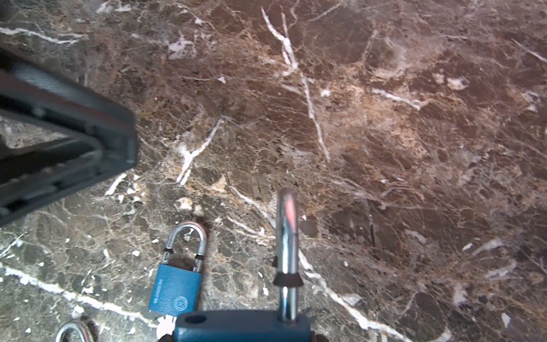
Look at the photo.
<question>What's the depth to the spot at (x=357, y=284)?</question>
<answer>21.5 cm</answer>
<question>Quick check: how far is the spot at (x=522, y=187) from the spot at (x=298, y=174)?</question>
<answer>16.8 cm</answer>
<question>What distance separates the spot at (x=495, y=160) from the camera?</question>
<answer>24.3 cm</answer>
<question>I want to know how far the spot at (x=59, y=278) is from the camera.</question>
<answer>22.0 cm</answer>
